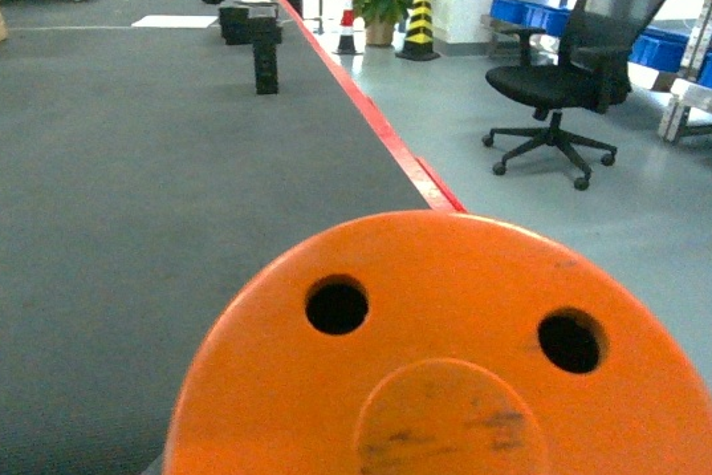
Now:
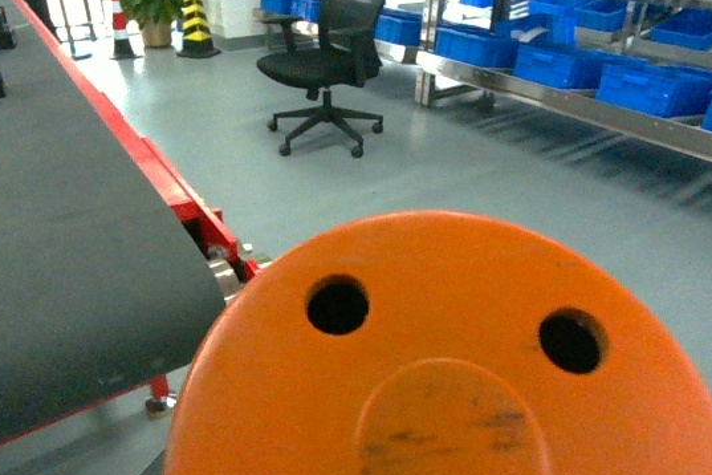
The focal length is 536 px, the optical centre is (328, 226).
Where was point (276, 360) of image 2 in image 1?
moved
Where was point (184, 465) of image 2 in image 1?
on the gripper
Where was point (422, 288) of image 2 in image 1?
moved
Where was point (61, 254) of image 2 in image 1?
hidden
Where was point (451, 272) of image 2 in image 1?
moved
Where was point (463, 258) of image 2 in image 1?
moved
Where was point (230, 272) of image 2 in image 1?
hidden
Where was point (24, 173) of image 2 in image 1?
[303, 179]
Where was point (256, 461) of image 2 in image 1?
moved
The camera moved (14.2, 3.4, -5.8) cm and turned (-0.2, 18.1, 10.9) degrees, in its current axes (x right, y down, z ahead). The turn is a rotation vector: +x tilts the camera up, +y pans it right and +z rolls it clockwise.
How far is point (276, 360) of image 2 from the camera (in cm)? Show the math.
Match in image 1: it moved, so can't triangulate
Depth ~ 7.5 cm
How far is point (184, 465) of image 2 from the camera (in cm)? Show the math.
Match in image 1: it moves with the camera, so can't triangulate
Depth ~ 6.8 cm
